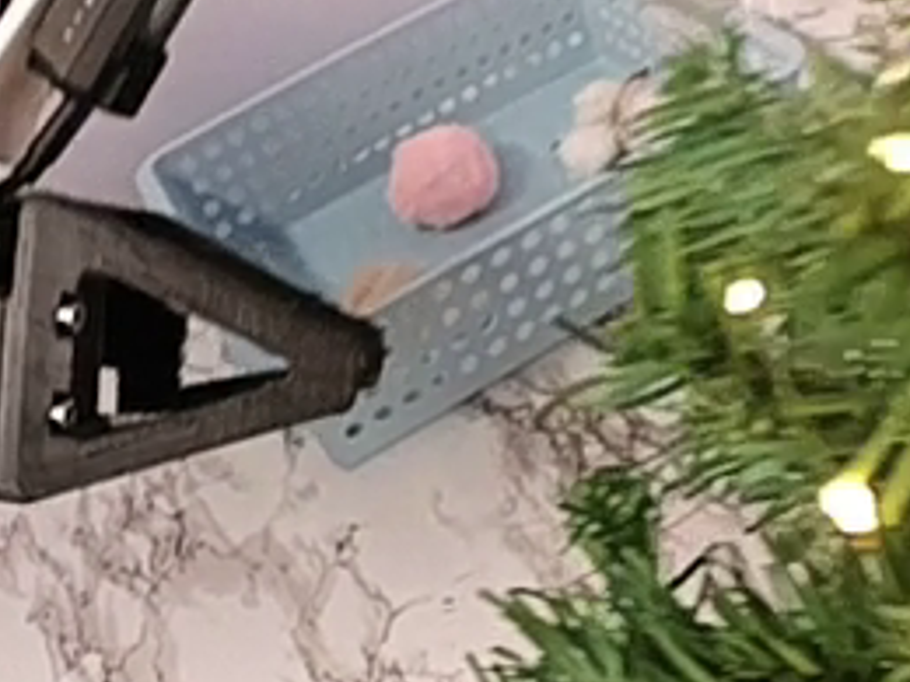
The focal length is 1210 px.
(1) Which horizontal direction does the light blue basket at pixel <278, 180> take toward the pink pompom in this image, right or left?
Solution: right
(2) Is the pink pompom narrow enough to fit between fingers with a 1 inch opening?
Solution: No.
